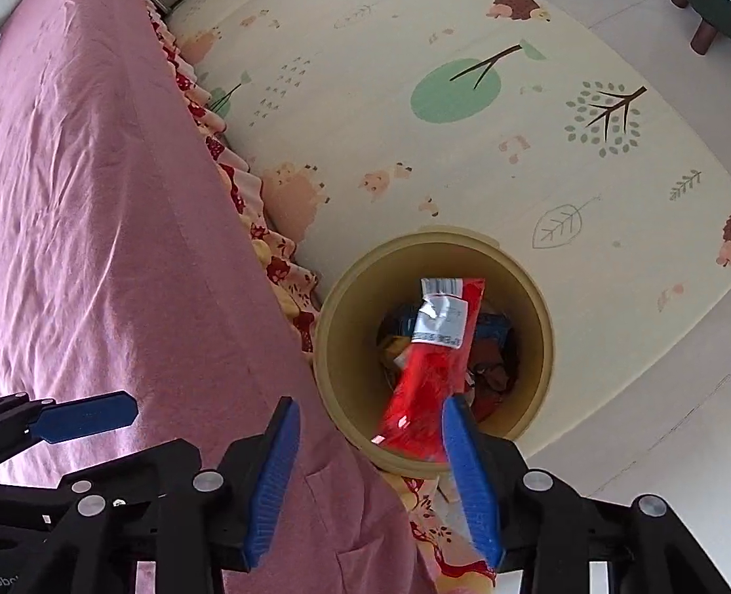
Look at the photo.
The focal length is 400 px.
Is the distance from the camera to point (456, 18) smaller than the distance from the camera to the yellow bin at (535, 323)?
(A) No
(B) Yes
A
Compare point (665, 255) with point (391, 542): which one is closer to the camera?
(A) point (665, 255)
(B) point (391, 542)
B
If I'm looking through this camera, how far away is point (151, 424)?
(A) 0.15 meters
(B) 0.41 meters
(C) 0.69 meters
(D) 0.25 meters
D
Tell me the distance from the camera to point (343, 549).
(A) 0.06 meters
(B) 0.13 meters
(C) 0.28 meters
(D) 0.62 meters
C
Are the camera and point (355, 441) separated by more than 0.2 meters?
(A) Yes
(B) No
A
Give an estimate of the distance between the yellow bin at (535, 323) and point (665, 255).
(A) 0.41 meters
(B) 0.62 meters
(C) 0.93 meters
(D) 0.27 meters
A
